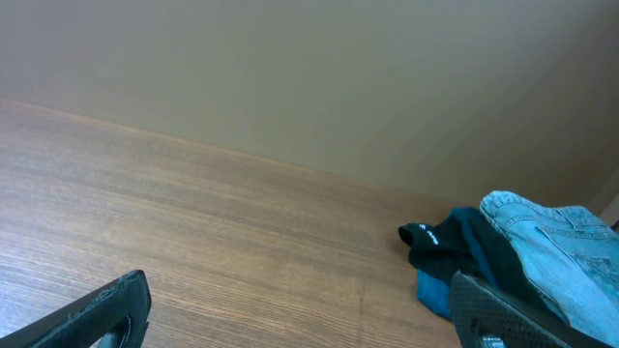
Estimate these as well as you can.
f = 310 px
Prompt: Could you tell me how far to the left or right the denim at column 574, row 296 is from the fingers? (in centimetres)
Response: 25.4 cm to the right

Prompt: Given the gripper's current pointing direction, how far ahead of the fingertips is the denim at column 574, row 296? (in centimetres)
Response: 15.0 cm

